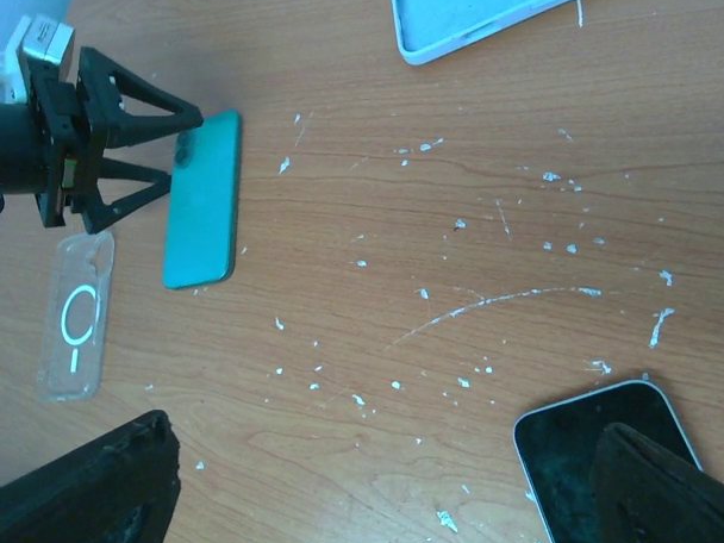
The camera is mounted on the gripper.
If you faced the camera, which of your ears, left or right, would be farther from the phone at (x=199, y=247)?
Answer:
left
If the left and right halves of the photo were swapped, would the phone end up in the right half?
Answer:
yes
